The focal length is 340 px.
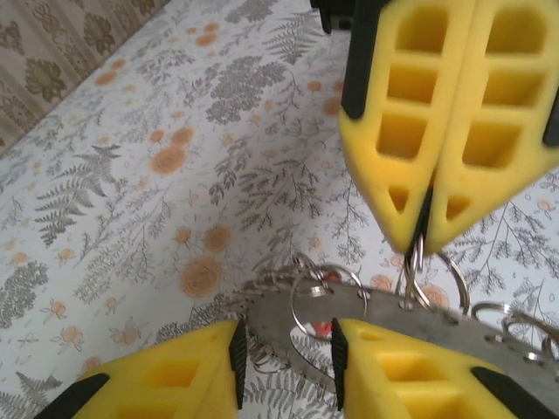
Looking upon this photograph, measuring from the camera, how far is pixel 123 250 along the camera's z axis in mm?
351

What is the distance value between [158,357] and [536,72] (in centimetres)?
9.9

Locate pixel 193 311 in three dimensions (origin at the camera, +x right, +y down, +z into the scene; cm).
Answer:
(-7.8, 8.9, 29.9)

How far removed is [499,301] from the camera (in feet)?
0.848

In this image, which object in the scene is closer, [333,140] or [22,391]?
[22,391]

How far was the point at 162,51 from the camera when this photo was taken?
0.588 meters

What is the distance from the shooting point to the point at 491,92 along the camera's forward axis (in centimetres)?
7.9

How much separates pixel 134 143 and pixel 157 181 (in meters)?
0.088

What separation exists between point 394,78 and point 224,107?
0.407 m

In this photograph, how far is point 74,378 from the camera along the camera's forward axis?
283 millimetres

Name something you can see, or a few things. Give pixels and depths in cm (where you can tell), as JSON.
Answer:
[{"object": "bench", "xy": [131, 175], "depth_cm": 41.6}, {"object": "small ring", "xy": [417, 263]}, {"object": "keyring", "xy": [462, 282]}]

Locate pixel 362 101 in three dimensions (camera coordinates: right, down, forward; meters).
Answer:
(0.019, -0.026, 0.082)

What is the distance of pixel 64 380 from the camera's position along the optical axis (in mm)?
284

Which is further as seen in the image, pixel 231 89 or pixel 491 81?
pixel 231 89

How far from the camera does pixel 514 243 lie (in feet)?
0.926

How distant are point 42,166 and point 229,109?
0.267m

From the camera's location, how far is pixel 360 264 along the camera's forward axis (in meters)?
0.296

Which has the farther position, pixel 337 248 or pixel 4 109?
pixel 4 109
